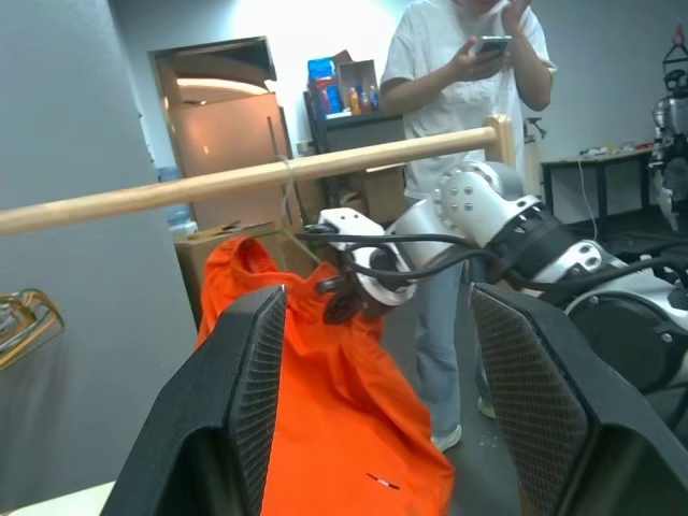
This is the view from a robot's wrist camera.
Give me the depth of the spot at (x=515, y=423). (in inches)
Close to 3.2 inches.

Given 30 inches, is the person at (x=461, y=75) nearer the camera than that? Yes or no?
No

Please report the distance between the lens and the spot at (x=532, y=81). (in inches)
The camera is 40.4 inches from the spot at (x=532, y=81).

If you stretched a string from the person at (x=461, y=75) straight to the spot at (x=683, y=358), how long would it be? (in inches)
Looks like 34.8 inches.

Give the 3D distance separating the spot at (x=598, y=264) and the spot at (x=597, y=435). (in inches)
About 10.1 inches, straight-line.

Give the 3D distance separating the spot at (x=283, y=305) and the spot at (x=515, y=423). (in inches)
roughly 2.2 inches

